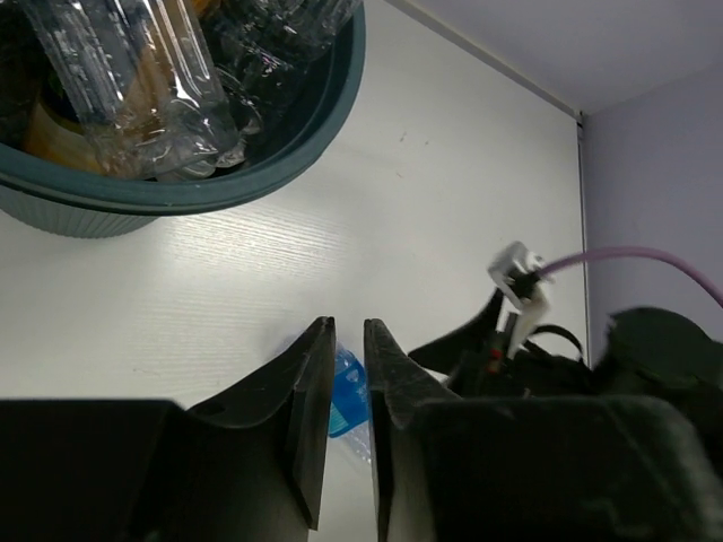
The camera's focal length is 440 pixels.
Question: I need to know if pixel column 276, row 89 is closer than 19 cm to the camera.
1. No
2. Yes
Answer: 1. No

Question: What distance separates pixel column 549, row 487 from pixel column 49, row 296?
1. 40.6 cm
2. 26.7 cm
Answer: 1. 40.6 cm

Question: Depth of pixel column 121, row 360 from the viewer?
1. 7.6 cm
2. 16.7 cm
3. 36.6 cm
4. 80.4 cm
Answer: 3. 36.6 cm

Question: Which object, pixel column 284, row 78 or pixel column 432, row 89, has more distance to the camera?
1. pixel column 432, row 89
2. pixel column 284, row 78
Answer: 1. pixel column 432, row 89

